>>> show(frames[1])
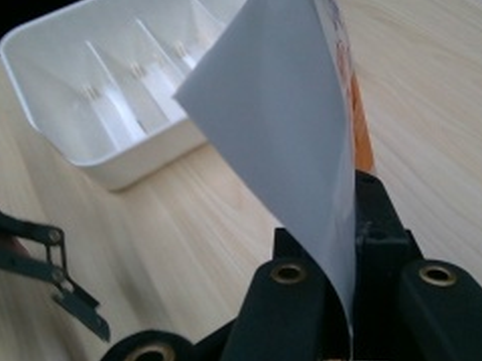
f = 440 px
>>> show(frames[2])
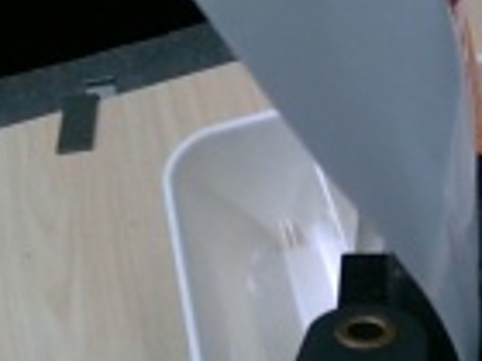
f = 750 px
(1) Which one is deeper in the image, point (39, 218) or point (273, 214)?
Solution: point (39, 218)
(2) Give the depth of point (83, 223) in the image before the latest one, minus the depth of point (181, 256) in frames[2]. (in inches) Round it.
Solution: 3
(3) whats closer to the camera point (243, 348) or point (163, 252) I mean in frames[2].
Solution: point (243, 348)
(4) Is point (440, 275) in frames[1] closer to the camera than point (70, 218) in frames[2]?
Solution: yes
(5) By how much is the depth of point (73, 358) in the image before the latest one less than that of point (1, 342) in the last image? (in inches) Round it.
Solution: 3
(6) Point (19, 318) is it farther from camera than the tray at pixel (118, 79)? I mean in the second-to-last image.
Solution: no
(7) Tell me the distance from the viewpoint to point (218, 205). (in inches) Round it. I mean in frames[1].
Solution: 14
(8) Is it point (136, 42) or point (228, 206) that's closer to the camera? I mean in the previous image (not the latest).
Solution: point (228, 206)
